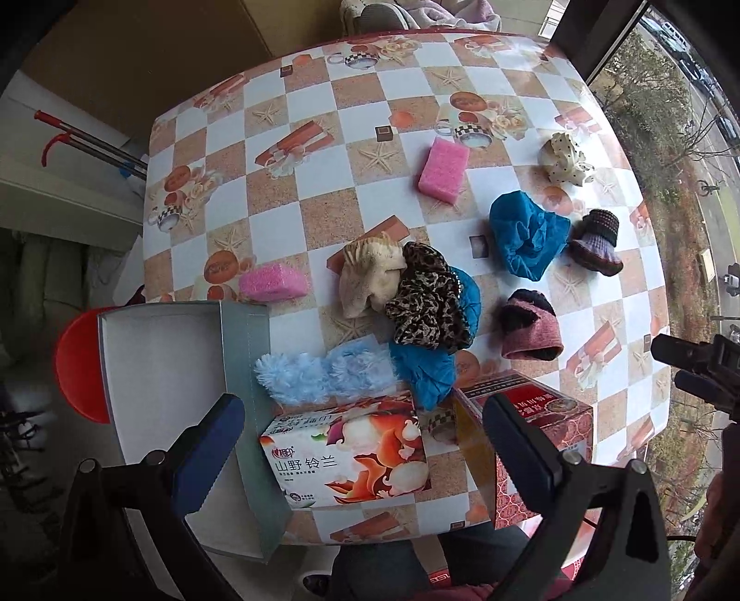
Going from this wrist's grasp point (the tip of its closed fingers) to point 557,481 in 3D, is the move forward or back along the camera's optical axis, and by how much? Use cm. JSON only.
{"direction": "back", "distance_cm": 7.5}

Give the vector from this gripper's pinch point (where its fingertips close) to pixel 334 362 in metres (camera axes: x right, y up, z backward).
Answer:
(-0.025, -0.007, -0.118)

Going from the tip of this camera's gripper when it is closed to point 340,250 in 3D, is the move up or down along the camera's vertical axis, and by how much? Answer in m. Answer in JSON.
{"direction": "up", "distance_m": 0.105}

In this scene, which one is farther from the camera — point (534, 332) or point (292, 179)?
point (292, 179)

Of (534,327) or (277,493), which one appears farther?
(277,493)

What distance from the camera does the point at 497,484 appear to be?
13.9 centimetres

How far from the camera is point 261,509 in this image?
8.92 inches

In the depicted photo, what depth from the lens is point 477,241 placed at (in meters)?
0.286

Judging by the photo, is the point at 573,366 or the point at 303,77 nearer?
the point at 573,366

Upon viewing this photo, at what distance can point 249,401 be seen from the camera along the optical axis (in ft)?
0.795

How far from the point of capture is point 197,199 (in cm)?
32.0

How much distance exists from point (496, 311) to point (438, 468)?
0.626 ft

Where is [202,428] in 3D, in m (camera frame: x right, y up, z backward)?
(-0.054, -0.038, -0.080)

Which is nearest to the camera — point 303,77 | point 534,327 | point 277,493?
point 534,327

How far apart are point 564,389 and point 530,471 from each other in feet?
0.949

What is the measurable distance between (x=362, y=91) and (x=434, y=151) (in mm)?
146

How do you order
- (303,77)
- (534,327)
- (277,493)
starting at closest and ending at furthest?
(534,327), (277,493), (303,77)

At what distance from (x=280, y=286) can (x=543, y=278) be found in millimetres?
282

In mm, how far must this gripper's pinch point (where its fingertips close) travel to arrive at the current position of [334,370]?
123

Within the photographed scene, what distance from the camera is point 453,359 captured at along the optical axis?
0.270 m

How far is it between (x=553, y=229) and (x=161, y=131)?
0.604 m

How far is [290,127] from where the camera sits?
30.6cm

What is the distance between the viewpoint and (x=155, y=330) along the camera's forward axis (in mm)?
323

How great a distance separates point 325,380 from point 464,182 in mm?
263

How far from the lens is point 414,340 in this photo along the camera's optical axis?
223 millimetres

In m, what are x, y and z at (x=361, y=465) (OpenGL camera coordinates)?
(-0.001, -0.136, -0.232)

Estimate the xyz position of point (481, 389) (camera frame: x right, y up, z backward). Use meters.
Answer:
(0.111, -0.070, -0.245)
